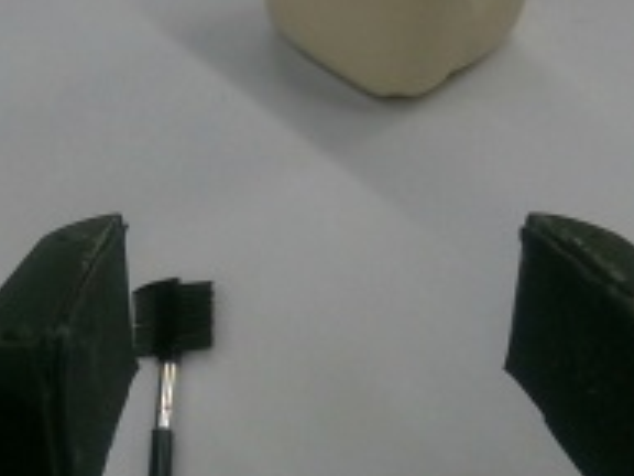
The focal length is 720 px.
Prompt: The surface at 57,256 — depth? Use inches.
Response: Its depth is about 3.7 in.

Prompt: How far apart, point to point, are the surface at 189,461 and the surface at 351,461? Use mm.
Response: Estimated: 42 mm.

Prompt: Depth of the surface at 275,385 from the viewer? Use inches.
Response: About 7.8 in.

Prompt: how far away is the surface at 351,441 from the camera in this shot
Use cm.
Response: Depth: 18.7 cm.

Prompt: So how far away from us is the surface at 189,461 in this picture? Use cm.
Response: About 18.2 cm.

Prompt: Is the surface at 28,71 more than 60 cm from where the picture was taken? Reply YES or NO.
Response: NO

